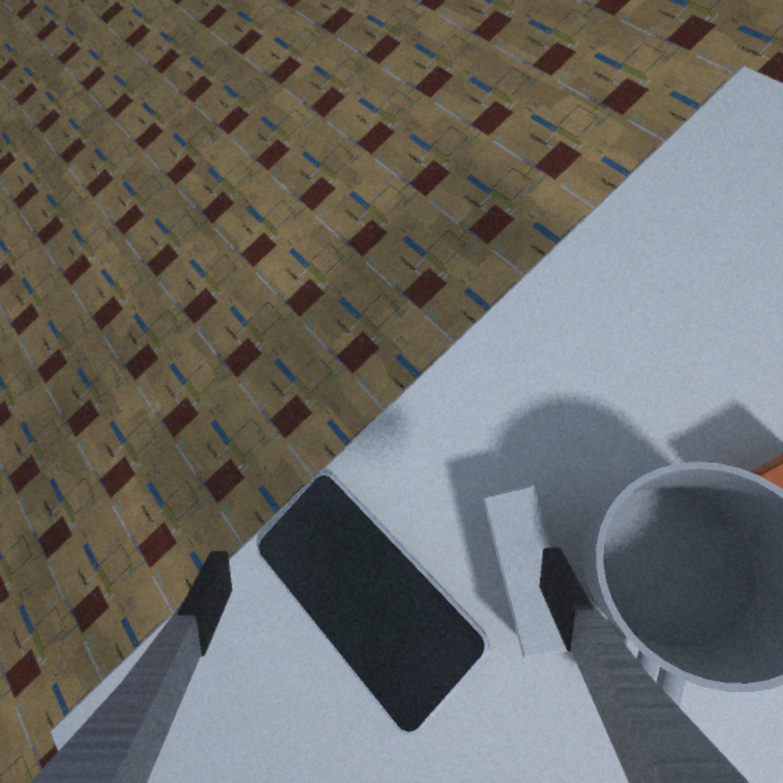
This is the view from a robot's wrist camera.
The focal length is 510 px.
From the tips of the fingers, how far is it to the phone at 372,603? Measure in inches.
6.0 in

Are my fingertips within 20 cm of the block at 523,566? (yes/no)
Yes

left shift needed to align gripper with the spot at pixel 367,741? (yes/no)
Yes

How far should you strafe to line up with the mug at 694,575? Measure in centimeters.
Right: 16.6 cm

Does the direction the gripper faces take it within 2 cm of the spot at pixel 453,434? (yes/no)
No

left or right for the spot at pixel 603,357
Right

